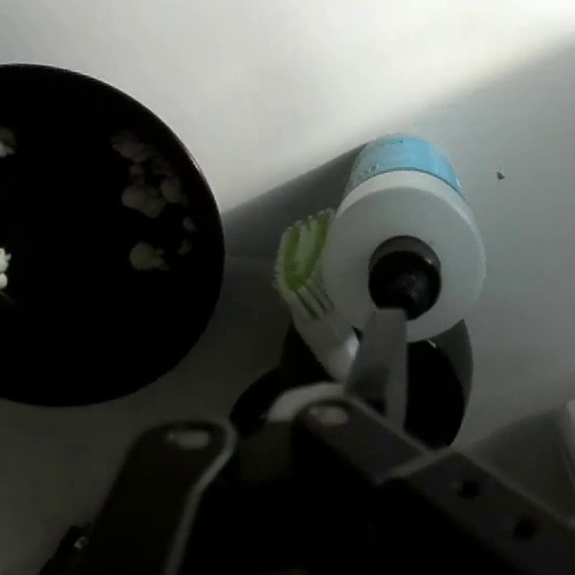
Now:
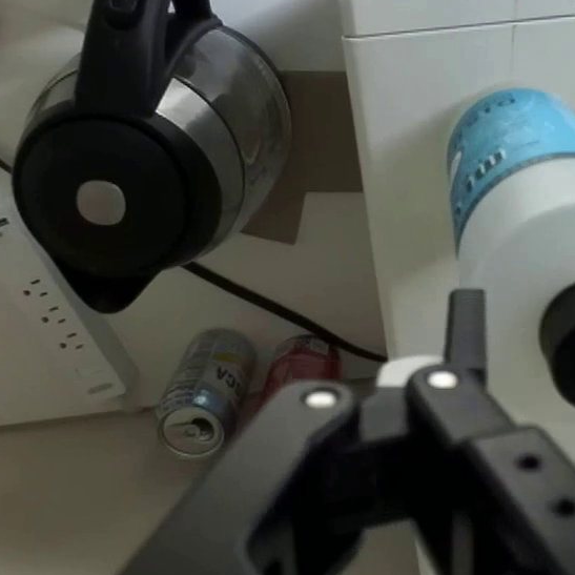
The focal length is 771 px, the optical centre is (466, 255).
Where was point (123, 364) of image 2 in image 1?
out of view
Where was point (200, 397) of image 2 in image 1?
out of view
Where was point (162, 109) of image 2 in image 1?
out of view
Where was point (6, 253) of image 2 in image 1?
out of view
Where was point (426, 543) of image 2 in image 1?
on the gripper
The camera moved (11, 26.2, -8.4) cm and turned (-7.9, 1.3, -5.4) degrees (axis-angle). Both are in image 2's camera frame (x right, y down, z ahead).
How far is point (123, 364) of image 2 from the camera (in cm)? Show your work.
Same point in image 1: out of view, so can't triangulate
Estimated depth ≈ 71.3 cm
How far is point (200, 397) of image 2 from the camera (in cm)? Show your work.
Same point in image 1: out of view, so can't triangulate
Estimated depth ≈ 61.8 cm
